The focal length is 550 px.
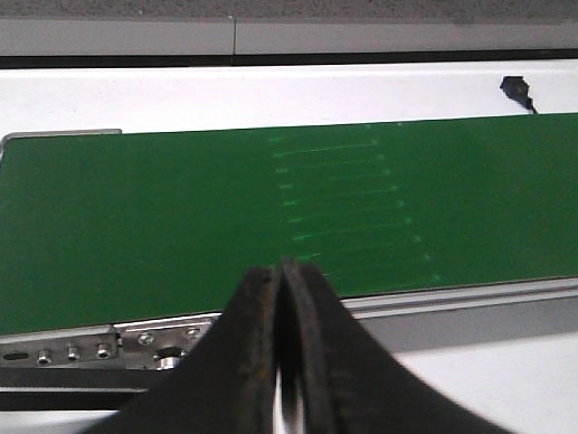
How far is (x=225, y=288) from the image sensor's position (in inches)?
12.21

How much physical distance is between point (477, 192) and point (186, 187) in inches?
7.78

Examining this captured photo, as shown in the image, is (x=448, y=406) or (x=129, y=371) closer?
(x=448, y=406)

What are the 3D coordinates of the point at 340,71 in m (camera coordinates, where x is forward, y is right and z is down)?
(0.583, 0.056, -0.157)

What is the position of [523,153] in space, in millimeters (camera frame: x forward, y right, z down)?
(410, 174, -47)

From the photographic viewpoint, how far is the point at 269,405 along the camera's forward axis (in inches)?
2.96

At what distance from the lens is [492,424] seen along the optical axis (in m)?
0.066

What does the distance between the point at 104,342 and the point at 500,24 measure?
20.34 inches

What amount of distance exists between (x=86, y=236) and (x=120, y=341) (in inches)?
2.73

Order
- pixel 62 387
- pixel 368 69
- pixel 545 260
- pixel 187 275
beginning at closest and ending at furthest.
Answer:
pixel 62 387, pixel 187 275, pixel 545 260, pixel 368 69

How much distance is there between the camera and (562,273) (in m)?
0.340

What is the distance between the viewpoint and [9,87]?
20.00 inches

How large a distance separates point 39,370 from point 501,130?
35.4 centimetres

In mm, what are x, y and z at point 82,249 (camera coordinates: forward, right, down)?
(317, -119, 19)

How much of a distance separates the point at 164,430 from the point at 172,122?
1.512 feet

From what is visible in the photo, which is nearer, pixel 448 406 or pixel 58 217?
pixel 448 406

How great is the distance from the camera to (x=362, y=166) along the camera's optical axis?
385 mm

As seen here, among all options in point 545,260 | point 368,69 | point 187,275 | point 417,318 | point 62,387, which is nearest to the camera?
point 62,387

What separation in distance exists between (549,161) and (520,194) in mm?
47

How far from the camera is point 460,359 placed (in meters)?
0.377

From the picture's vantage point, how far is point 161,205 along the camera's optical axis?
1.131ft

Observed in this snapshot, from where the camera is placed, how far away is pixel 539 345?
0.390m

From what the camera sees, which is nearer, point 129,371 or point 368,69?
point 129,371
